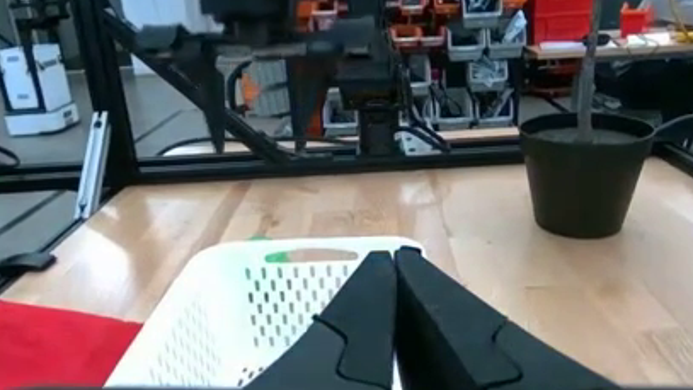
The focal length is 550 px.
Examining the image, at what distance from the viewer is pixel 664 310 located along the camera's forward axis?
0.408 metres

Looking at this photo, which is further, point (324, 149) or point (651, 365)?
point (324, 149)

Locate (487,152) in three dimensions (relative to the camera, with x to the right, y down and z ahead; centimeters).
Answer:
(18.6, -5.7, 72.7)

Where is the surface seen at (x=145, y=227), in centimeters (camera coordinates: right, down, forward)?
(-22.6, 3.6, 61.4)

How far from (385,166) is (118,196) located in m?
0.356

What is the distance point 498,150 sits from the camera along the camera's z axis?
0.729m

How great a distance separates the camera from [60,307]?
0.466 meters

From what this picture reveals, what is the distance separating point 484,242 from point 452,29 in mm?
1750

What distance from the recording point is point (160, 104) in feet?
11.083

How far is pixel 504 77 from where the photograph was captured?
83.74 inches

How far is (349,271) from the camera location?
14.80 inches

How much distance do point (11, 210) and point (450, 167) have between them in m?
2.855

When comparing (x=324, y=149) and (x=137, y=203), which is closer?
(x=137, y=203)

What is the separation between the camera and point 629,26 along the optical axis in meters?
2.208

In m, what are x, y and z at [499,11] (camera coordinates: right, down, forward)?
(0.569, -0.685, 2.026)

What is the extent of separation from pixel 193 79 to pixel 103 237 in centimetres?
27.1

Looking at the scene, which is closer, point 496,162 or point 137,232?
point 137,232

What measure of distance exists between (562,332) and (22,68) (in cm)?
417.9

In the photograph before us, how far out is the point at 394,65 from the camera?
680 millimetres

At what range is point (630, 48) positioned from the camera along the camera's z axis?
6.446 feet

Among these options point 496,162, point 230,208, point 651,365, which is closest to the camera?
point 651,365

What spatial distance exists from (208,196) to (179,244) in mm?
137

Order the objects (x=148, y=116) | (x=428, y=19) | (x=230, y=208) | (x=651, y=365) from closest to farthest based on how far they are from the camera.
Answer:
1. (x=651, y=365)
2. (x=230, y=208)
3. (x=428, y=19)
4. (x=148, y=116)
